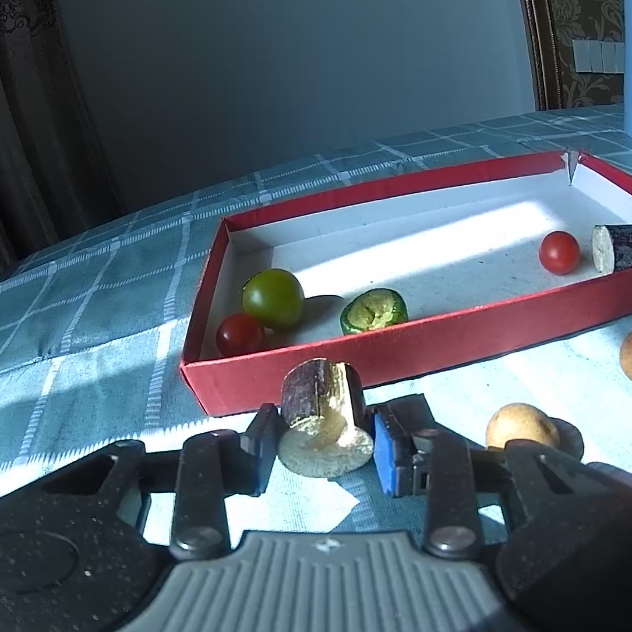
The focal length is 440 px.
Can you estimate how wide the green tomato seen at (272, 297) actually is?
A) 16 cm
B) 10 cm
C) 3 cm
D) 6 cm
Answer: C
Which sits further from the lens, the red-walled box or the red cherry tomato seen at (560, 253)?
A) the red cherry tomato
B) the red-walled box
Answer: B
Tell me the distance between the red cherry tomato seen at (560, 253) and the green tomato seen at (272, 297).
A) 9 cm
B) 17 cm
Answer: B
